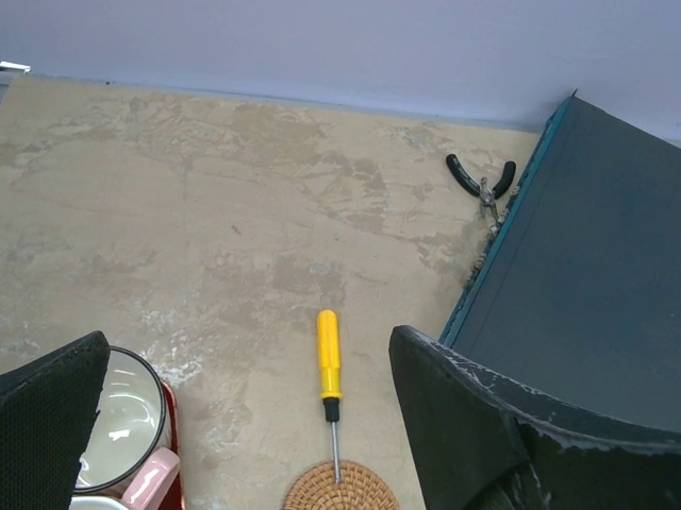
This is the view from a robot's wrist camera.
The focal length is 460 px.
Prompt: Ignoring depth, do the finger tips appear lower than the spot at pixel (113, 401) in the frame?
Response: No.

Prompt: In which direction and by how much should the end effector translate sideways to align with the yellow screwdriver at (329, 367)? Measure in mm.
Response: 54 to the right

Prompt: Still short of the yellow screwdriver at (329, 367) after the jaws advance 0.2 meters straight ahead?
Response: No.

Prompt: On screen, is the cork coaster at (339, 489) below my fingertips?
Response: Yes.

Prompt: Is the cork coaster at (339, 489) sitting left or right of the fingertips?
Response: right

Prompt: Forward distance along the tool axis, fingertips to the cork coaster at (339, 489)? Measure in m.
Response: 0.027

